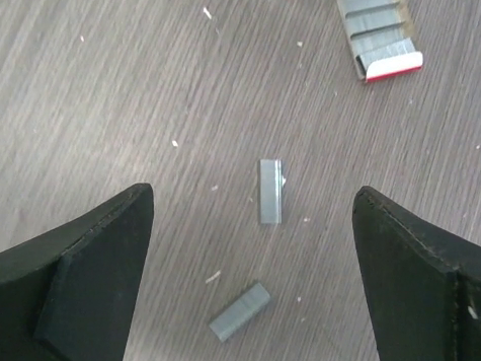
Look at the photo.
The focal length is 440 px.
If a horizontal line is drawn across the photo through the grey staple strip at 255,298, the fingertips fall above it.
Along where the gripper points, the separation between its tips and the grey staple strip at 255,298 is 0.8cm.
